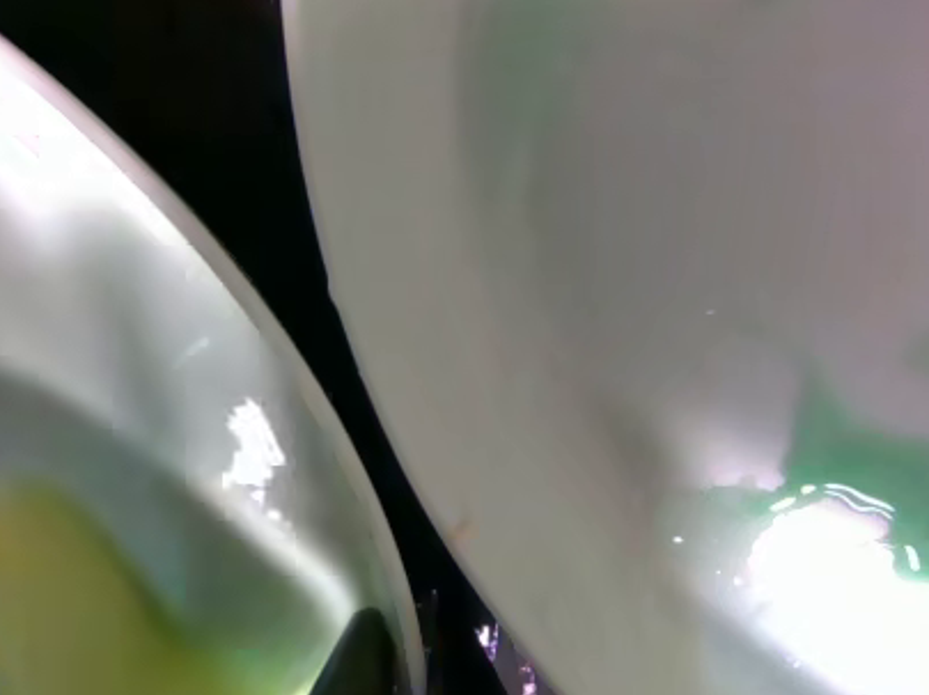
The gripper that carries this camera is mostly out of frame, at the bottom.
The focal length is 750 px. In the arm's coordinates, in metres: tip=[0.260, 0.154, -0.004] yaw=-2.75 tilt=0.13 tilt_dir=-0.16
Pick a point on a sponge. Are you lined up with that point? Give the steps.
Sponge: at (65, 643)
Spot straight below the gripper: (397, 671)
Gap right in the image ≈ -0.050 m
Gap up in the image ≈ -0.006 m (as if seen from straight overhead; perspective puts the point's pixel above the landing spot)
Image right, in the arm's axes = (cos(yaw), sin(yaw)) = (cos(-2.75), sin(-2.75)) = (-0.924, -0.382)
Image up, in the arm's axes = (-sin(yaw), cos(yaw)) = (0.382, -0.924)
Move = gap right × image right + gap up × image up = -0.050 × (-0.924, -0.382) + (-0.006) × (0.382, -0.924) = (0.044, 0.025) m
Goal = tip + move = (0.260, 0.154) + (0.044, 0.025) = (0.304, 0.179) m
Distance to move = √(0.044² + 0.025²) = 0.051 m
Lined up (within 0.02 m)? 0.051 ≥ 0.02, so no
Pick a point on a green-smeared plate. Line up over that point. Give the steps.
Green-smeared plate: at (865, 517)
Spot straight below the gripper: (397, 671)
Gap right in the image ≈ 0.053 m
Gap up in the image ≈ 0.024 m
Image right, in the arm's axes = (cos(yaw), sin(yaw)) = (cos(-2.75), sin(-2.75)) = (-0.924, -0.382)
Image up, in the arm's axes = (-sin(yaw), cos(yaw)) = (0.382, -0.924)
Move = gap right × image right + gap up × image up = 0.053 × (-0.924, -0.382) + 0.024 × (0.382, -0.924) = (-0.040, -0.042) m
Goal = tip + move = (0.260, 0.154) + (-0.040, -0.042) = (0.220, 0.112) m
Distance to move = √((-0.040)² + (-0.042)²) = 0.058 m
Lined up already (within 0.02 m)? 0.058 ≥ 0.02, so no
